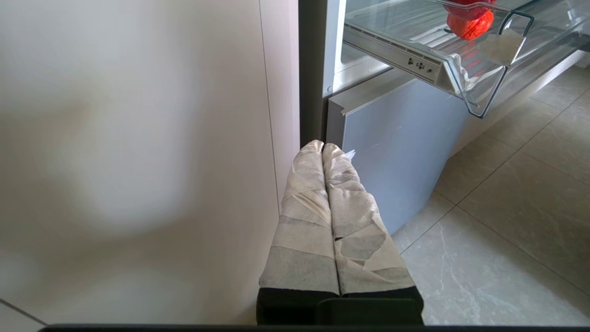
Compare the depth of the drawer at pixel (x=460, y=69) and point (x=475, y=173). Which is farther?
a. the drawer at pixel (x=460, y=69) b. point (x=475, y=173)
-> b
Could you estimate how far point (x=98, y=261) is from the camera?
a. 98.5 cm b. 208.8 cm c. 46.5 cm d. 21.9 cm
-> c
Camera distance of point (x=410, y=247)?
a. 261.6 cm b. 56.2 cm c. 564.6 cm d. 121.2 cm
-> d
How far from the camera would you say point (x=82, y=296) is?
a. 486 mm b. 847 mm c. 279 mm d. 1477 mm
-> a
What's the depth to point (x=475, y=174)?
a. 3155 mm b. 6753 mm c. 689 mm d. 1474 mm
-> d
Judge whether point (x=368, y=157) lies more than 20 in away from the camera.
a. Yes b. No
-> a
